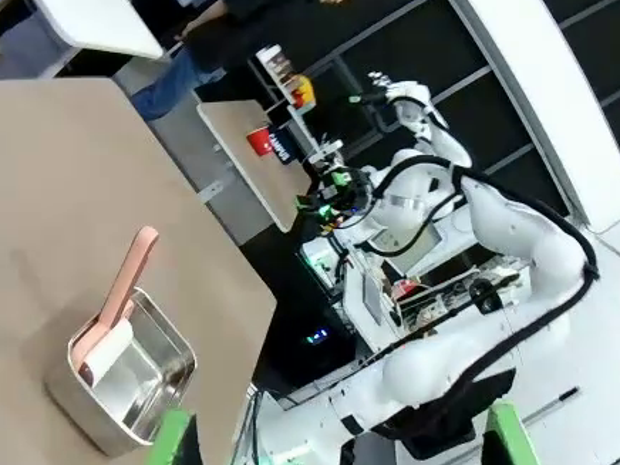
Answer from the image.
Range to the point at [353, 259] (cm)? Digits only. 254.7
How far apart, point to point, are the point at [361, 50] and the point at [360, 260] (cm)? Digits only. 243.6
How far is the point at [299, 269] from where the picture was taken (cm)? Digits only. 195.3
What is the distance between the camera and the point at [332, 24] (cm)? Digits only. 430.7
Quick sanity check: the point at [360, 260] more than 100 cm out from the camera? yes
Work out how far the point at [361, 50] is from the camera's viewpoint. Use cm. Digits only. 434.5
